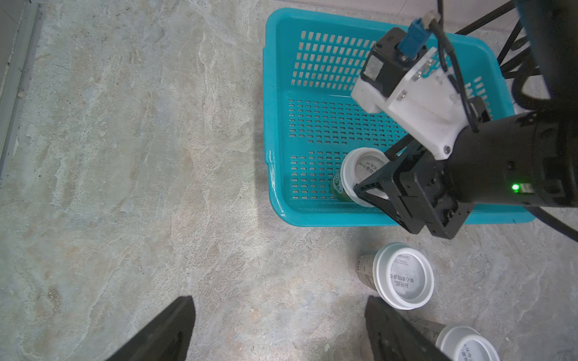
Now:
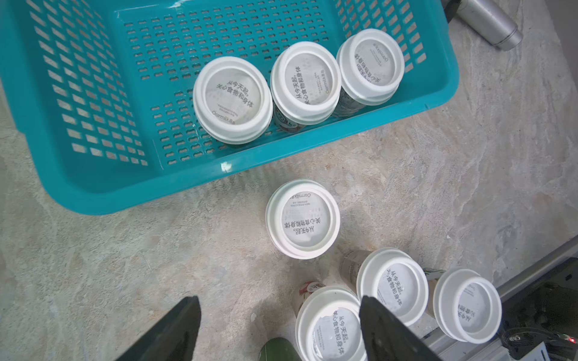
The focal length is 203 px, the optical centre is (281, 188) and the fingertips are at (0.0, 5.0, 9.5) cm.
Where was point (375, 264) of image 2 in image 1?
[455, 334]
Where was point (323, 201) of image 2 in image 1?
[421, 266]
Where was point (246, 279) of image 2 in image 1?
[328, 310]
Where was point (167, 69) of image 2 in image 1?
[307, 134]
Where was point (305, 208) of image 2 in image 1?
[403, 267]
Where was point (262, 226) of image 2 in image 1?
[349, 270]
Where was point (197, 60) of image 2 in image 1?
[328, 133]
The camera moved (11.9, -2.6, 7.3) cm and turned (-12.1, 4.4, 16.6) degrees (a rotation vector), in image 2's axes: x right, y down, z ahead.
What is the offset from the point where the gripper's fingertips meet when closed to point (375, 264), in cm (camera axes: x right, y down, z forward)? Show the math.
Match in image 1: (455, 334)
Lens distortion: small
With the camera's turn undone = (455, 334) rotated by (12.1, -4.4, -16.6) degrees = (439, 228)
Parallax in x = 439 - 375 = 64 px
Pixels from centre = 439 - 281 = 158 px
Depth = (focal length * move right - pixels from centre * move ahead) / parallax = (203 * 11.9 - 158 * 7.3) / 64 = (2415.7 - 1153.4) / 64 = 1262.3 / 64 = 19.7 cm
Right of the camera: about 9.2 cm
Down from the camera: about 7.0 cm
Offset = (right, down, depth) - fingertips = (9.2, 7.0, 19.7) - (0.0, 5.0, 9.5) = (9.2, 2.0, 10.2) cm
Would the fingertips close on that exact spot? no
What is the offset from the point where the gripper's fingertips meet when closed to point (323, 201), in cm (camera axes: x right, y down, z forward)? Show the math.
Match in image 1: (421, 266)
Lens distortion: small
With the camera's turn undone = (421, 266) rotated by (12.1, -4.4, -16.6) degrees = (404, 181)
Parallax in x = 404 - 323 = 81 px
Pixels from centre = 404 - 281 = 123 px
Depth = (focal length * move right - pixels from centre * move ahead) / parallax = (203 * 11.9 - 123 * 7.3) / 81 = (2415.7 - 897.9) / 81 = 1517.8 / 81 = 18.7 cm
Right of the camera = (x - centre x) * depth / focal length = (323 - 281) * 18.7 / 203 = 3.9 cm
Down from the camera = (y - centre y) * depth / focal length = (201 - 188) * 18.7 / 203 = 1.2 cm
Offset = (right, down, depth) - fingertips = (3.9, 1.2, 18.7) - (0.0, 5.0, 9.5) = (3.9, -3.8, 9.2) cm
Would the fingertips close on that exact spot? no
